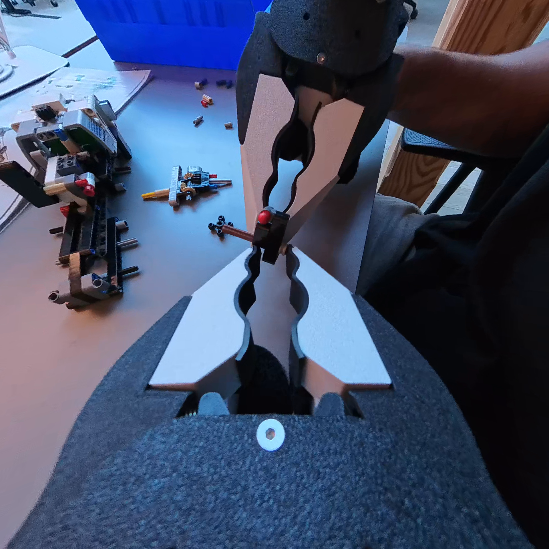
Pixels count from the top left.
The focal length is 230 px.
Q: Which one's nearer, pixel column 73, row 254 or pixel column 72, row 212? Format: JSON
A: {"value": "pixel column 73, row 254"}
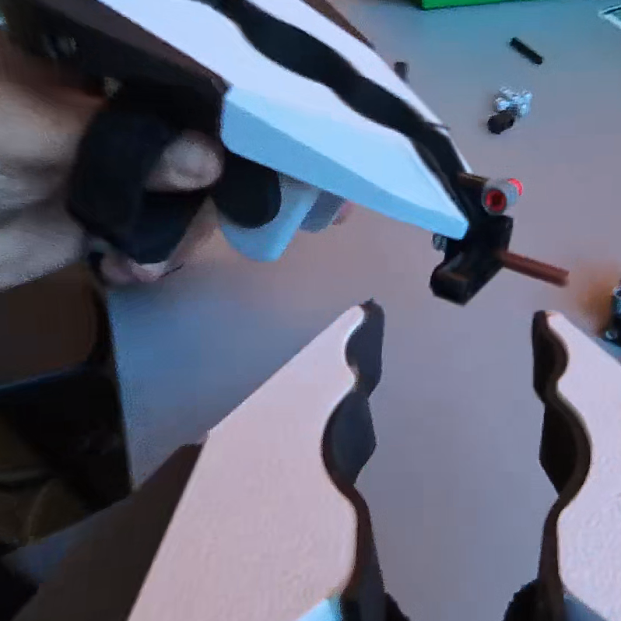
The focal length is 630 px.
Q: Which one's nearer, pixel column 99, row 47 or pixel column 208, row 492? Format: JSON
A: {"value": "pixel column 208, row 492"}
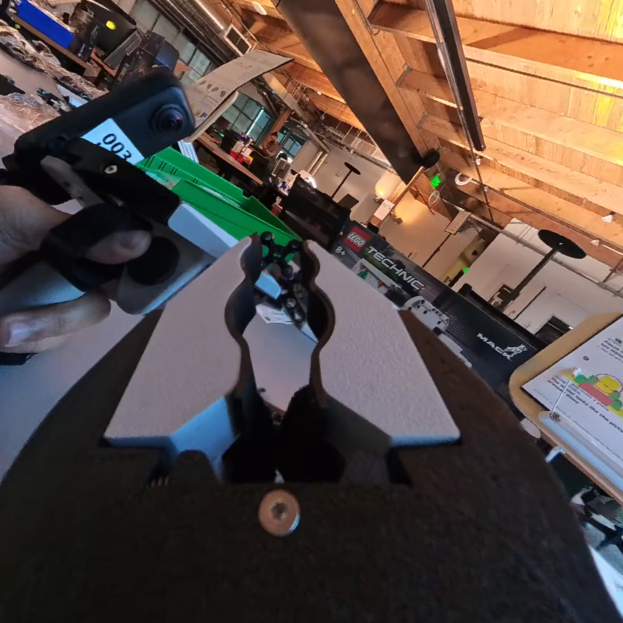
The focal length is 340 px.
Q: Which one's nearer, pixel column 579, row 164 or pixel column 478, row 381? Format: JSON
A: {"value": "pixel column 478, row 381"}
